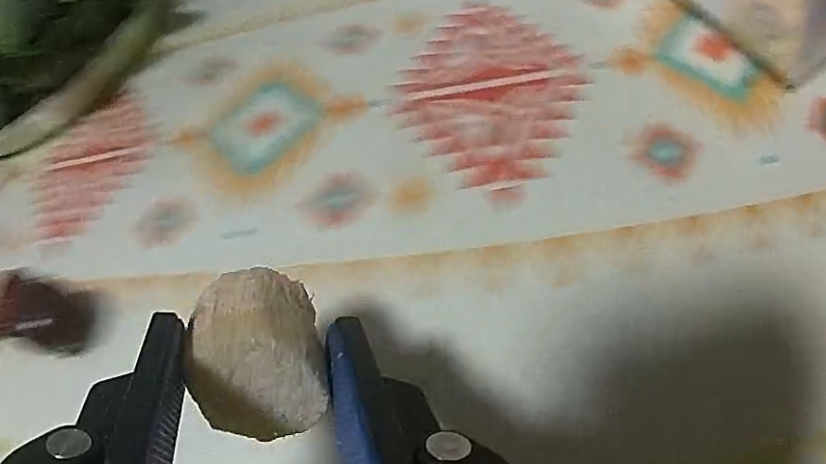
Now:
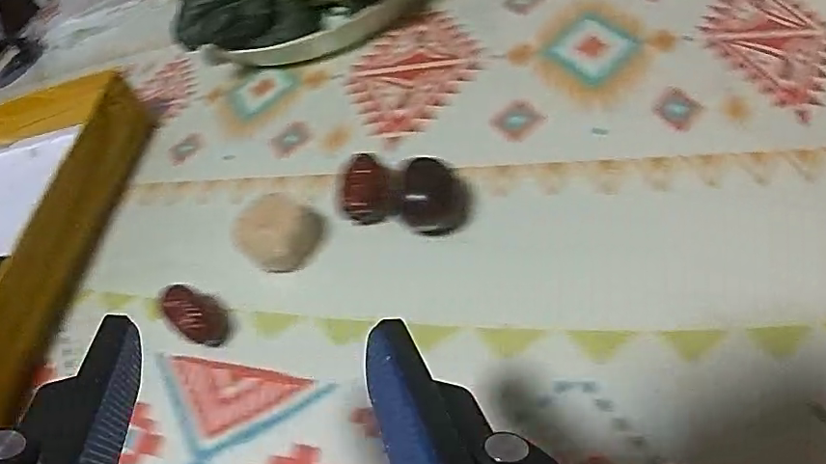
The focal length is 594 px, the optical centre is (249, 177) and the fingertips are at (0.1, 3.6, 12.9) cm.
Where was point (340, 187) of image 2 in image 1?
out of view
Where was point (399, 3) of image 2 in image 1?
[91, 85]
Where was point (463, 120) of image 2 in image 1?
[116, 222]
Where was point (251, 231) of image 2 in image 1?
out of view
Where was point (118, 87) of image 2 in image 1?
out of view
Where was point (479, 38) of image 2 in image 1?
[154, 121]
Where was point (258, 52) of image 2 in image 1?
out of view
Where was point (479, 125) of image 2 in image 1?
[127, 229]
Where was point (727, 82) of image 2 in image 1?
[409, 158]
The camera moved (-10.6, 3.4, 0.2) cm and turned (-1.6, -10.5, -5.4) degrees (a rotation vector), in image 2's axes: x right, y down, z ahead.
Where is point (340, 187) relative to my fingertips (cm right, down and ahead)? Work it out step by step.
Same point in image 1: out of view, so can't triangulate
Depth ≈ 23.9 cm
Right of the camera = (x − centre x) × depth / focal length = (340 − 249) × 23.9 / 594 = 3.7 cm
Down from the camera = (y − centre y) × depth / focal length = (187 − 177) × 23.9 / 594 = 0.4 cm
From the fingertips = (right, down, depth) − fingertips = (3.7, 0.4, 23.9) − (0.1, 3.6, 12.9) = (3.6, -3.2, 11.0) cm
Between the fingers? no
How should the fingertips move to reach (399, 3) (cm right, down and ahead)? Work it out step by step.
Same point in image 1: (91, 85)
Lens distortion: too large to triangulate
Depth ≈ 31.0 cm
Right of the camera ≈ 8.3 cm
Down from the camera ≈ -9.6 cm
From the fingertips = (right, down, depth) − fingertips = (8.3, -9.6, 31.0) − (0.1, 3.6, 12.9) = (8.2, -13.2, 18.1) cm
Between the fingers? no
